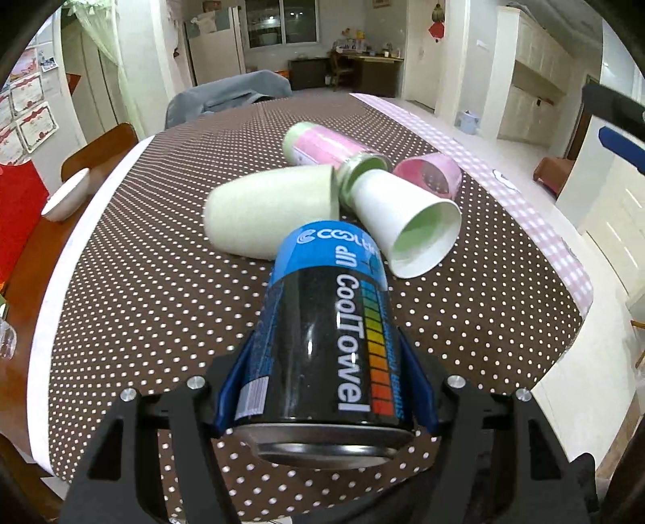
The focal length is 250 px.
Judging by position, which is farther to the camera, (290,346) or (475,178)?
(475,178)

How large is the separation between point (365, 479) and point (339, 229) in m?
0.143

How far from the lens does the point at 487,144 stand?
227.6cm

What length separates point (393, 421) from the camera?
0.061 meters

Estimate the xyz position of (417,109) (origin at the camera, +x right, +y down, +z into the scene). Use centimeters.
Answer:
(130.9, -228.4, 283.8)

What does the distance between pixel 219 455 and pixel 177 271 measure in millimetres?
165

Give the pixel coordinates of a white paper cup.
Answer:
[407,225]

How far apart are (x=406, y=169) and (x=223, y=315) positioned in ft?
0.687

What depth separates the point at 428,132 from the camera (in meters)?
0.413

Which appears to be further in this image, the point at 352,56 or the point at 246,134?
the point at 352,56

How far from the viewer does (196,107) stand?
2.251ft

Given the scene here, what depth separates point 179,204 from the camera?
0.899ft

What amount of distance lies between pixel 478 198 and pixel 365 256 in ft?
0.825

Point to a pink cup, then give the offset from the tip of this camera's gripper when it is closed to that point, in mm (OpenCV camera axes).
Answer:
(429,175), offset (98, -123, 77)

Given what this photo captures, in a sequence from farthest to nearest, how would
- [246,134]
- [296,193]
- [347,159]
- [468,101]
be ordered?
[468,101] > [246,134] > [347,159] > [296,193]

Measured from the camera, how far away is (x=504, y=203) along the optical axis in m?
0.265

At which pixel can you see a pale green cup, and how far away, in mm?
(270, 210), 160 mm

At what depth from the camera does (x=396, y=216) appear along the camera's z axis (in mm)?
158

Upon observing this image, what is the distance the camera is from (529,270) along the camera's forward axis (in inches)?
7.73

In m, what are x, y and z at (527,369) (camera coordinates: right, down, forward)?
(0.160, 0.079, 0.135)
